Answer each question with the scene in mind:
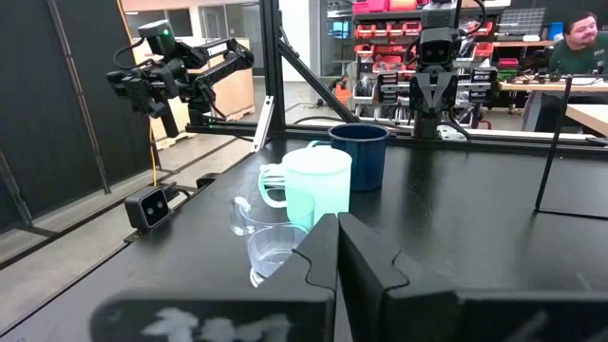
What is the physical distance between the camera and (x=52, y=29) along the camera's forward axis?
193.9 cm

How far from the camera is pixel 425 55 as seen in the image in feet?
1.679

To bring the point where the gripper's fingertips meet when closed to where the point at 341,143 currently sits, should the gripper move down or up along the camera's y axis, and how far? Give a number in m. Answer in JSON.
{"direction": "up", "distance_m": 0.062}

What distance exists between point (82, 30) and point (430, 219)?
102.85 inches

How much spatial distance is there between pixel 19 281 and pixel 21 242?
436 millimetres

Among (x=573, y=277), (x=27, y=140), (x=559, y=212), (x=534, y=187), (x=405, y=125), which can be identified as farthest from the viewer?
(x=27, y=140)

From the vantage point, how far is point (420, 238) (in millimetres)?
383

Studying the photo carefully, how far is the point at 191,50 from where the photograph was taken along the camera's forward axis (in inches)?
29.96

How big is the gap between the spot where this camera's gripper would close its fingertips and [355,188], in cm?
39.8

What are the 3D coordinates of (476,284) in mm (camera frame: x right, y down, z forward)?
(173, 114, 310)

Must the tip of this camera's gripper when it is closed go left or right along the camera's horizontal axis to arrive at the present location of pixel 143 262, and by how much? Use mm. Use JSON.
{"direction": "left", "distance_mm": 199}

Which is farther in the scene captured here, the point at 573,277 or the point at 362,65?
the point at 362,65

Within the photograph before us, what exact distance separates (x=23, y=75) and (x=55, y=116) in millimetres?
282

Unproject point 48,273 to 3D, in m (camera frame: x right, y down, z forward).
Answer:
(-1.365, 0.533, 1.614)

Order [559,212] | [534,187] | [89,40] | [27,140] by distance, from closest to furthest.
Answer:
[559,212]
[534,187]
[27,140]
[89,40]

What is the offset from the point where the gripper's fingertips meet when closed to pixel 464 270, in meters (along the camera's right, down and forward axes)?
(0.160, 0.087, 0.221)

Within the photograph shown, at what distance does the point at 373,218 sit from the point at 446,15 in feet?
1.202

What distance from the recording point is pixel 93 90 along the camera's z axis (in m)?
2.212

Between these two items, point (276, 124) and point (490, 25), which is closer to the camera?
point (276, 124)

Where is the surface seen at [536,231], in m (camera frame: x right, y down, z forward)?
(0.293, 0.075, 0.388)

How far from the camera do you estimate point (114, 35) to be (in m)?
2.305

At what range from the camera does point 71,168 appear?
2136 mm

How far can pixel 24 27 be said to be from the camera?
181.0 cm

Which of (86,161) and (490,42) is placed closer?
(490,42)

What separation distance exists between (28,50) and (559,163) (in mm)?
2601

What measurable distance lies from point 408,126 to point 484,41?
1.708 metres

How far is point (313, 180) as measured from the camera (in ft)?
1.203
